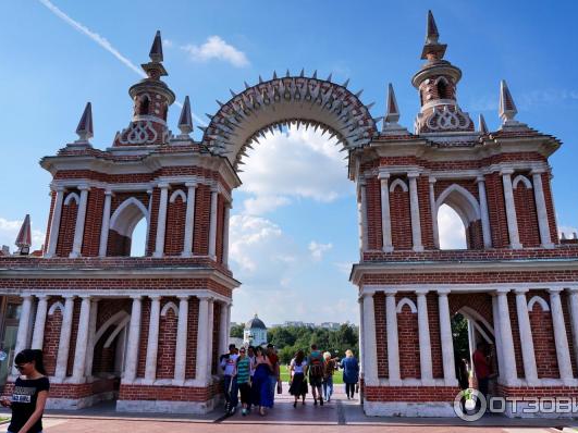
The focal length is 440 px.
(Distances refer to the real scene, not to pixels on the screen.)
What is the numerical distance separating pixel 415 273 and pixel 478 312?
279 cm

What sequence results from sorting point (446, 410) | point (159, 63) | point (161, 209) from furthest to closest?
point (159, 63) > point (161, 209) > point (446, 410)

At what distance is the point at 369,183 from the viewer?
15.9 metres

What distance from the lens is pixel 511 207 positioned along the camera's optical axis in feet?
49.0

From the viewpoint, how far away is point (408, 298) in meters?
14.1

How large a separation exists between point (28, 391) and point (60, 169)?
1365 centimetres

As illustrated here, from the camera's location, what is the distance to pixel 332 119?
58.3 ft

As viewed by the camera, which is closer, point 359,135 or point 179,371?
point 179,371

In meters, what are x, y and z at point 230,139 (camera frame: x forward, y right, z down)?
(17.91, -2.41, -3.14)

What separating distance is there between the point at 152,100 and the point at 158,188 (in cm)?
502

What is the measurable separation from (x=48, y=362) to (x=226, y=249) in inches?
293

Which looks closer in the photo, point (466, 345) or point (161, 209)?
point (161, 209)

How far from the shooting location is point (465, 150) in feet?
52.2

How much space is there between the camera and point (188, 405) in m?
13.7

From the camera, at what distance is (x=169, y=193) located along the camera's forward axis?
1633cm

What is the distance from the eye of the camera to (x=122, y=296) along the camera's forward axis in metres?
15.0

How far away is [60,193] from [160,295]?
6.07m

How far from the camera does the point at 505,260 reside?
13.9 metres

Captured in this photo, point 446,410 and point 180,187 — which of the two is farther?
point 180,187

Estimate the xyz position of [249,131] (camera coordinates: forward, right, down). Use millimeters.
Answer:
(18720, -1677, -3657)

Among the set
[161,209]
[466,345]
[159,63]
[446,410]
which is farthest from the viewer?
[466,345]

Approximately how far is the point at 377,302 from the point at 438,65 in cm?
1067

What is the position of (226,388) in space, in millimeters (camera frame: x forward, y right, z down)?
(14339, -2033, 5650)
